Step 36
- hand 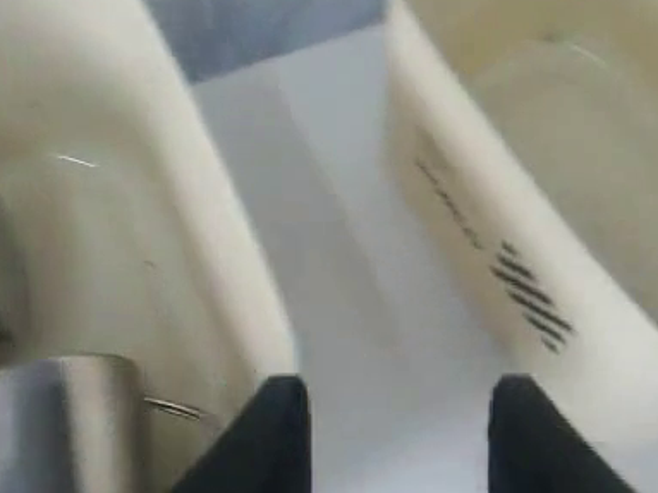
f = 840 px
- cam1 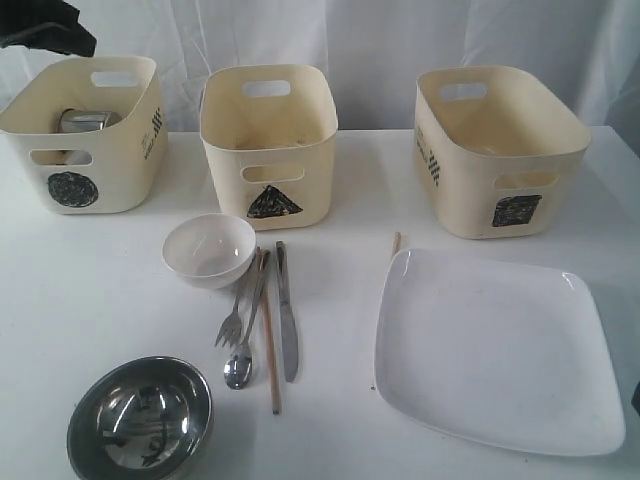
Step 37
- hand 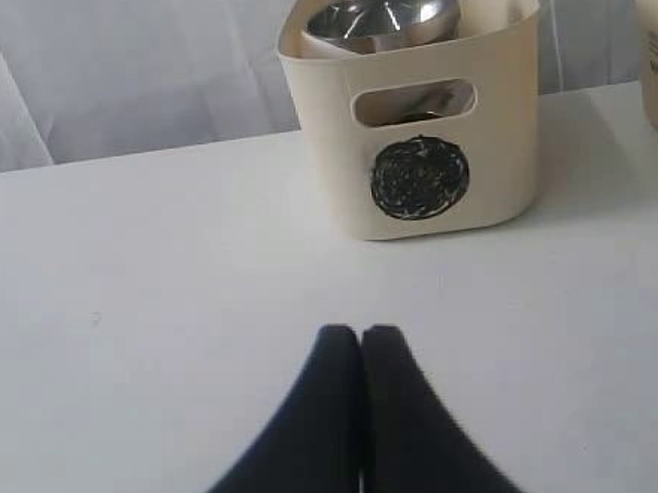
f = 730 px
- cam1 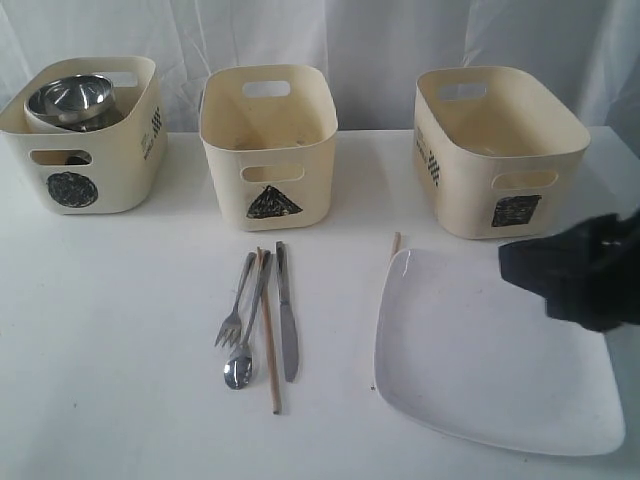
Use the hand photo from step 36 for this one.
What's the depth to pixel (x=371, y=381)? Its depth is about 0.397 m.
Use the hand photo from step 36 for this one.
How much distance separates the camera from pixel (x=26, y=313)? Pixel (x=26, y=313) sits about 0.402 m away.
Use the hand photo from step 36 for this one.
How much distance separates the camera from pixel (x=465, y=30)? It's 0.449 m away.
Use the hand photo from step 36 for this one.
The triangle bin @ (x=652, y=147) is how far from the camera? Approximately 0.465 m.
